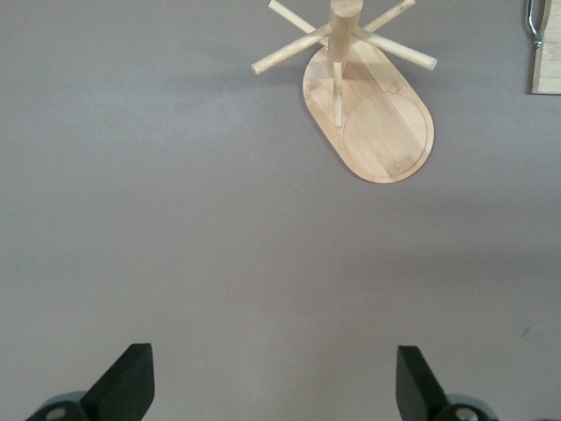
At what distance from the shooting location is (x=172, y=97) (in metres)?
0.618

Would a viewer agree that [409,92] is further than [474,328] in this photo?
No

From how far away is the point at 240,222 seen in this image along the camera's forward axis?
2.089 feet

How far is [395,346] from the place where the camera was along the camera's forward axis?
0.645 m

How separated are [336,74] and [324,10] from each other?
165 millimetres

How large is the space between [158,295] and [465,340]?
48.9cm

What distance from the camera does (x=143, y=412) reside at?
0.143 m

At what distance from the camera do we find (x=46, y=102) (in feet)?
2.086

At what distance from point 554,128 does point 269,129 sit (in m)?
0.410

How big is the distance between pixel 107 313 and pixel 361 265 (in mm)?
415

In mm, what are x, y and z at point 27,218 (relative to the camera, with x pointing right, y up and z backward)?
(-398, -13, -667)

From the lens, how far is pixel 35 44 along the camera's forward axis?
0.624 m

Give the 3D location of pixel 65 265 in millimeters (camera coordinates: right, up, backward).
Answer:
(-342, -88, -673)

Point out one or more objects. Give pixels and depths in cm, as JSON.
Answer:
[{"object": "peg rack", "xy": [376, 112], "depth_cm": 58.3}]

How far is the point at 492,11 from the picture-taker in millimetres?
558

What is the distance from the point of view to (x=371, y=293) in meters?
0.635

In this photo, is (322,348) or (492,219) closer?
(492,219)

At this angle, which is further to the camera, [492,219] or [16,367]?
[16,367]
